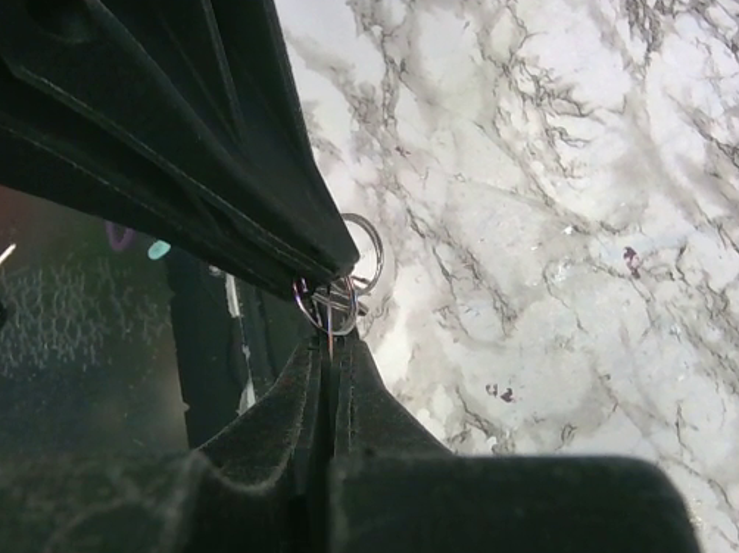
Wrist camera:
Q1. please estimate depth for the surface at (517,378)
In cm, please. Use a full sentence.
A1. From the lens, the surface at (517,378) is about 40.9 cm away.

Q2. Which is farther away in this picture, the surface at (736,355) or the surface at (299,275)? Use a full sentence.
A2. Between the surface at (736,355) and the surface at (299,275), the one lying at greater depth is the surface at (736,355).

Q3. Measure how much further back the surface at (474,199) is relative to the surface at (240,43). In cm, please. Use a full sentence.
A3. Relative to the camera, the surface at (474,199) is deeper than the surface at (240,43) by 32.9 cm.

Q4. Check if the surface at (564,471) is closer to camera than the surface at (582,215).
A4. Yes

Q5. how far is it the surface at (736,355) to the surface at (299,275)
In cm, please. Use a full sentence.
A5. Measured point to point, the surface at (736,355) and the surface at (299,275) are 35.4 cm apart.

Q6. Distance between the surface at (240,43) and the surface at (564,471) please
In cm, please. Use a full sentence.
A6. The surface at (240,43) and the surface at (564,471) are 12.7 cm apart.

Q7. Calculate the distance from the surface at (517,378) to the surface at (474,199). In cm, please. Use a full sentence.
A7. A straight line from the surface at (517,378) to the surface at (474,199) would be 14.6 cm long.

